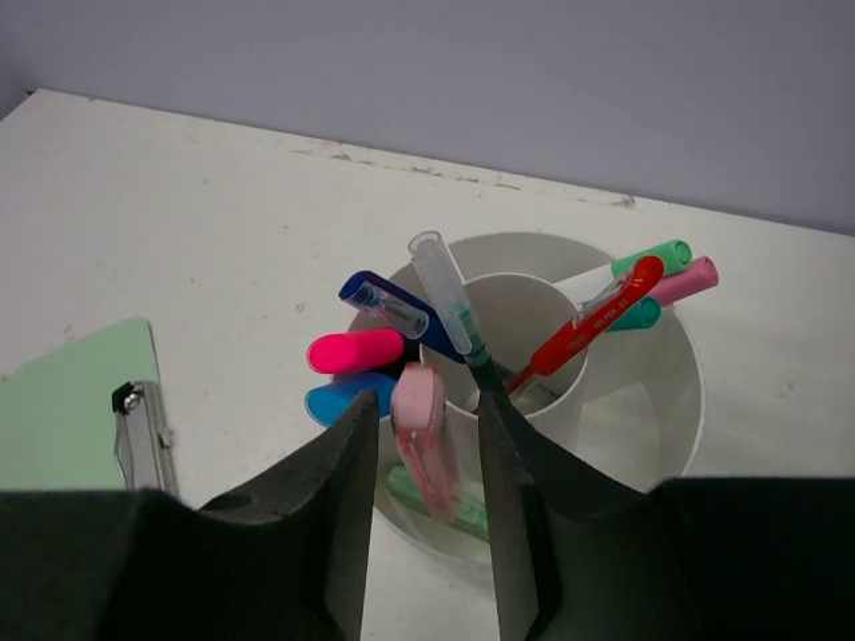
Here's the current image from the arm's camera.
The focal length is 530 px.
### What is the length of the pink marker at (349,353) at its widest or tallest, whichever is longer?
4.1 cm

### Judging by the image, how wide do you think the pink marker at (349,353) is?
1.6 cm

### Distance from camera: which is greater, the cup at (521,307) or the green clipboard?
the green clipboard

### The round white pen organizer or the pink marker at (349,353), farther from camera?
the round white pen organizer

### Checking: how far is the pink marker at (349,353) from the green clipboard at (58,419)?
26.7 cm

